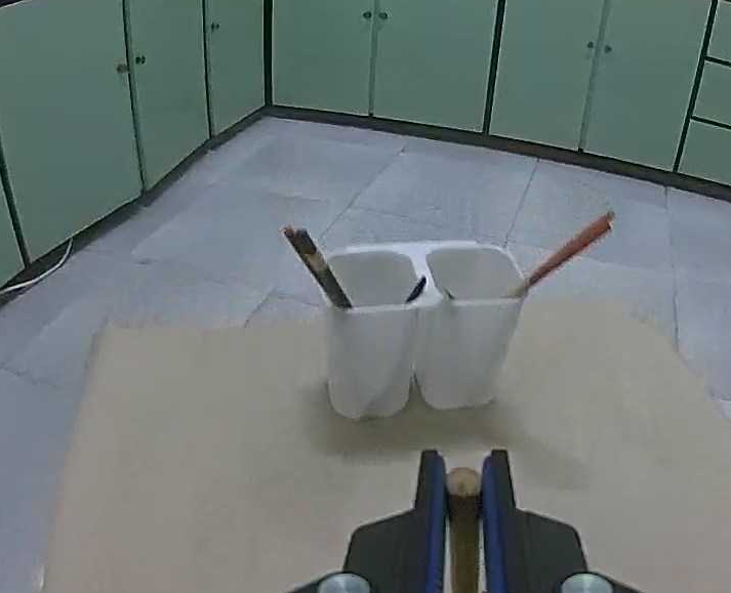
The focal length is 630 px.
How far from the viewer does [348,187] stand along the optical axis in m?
2.056

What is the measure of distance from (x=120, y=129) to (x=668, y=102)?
1.838 metres

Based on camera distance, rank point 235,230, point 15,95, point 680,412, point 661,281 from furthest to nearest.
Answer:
point 235,230 → point 661,281 → point 15,95 → point 680,412

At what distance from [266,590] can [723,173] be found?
2.263 meters

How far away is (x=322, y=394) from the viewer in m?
0.539

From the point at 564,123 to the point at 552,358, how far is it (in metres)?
1.854

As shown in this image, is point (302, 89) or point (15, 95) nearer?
point (15, 95)

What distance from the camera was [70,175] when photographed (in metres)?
1.618

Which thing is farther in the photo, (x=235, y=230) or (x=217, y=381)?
(x=235, y=230)

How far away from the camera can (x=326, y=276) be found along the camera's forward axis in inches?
15.82

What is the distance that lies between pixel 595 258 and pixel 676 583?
4.761ft

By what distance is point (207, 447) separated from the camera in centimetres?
49.0

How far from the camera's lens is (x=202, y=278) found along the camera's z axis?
63.54 inches

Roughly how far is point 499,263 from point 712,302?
1.338 metres

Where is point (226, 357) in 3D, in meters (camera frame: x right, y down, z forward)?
(-0.131, 0.056, 0.578)

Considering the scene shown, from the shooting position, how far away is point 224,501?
0.445 meters

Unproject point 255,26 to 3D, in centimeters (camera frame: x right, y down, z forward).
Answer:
(-46.5, -107.4, 234.2)

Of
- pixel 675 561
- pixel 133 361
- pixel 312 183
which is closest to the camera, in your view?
pixel 675 561

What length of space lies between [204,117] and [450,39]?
938 mm

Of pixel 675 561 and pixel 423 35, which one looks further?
pixel 423 35

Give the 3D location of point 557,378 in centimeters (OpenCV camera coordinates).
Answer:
(17.5, 7.5, 55.6)

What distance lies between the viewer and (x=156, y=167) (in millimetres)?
1976

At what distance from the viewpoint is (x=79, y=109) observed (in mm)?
1574
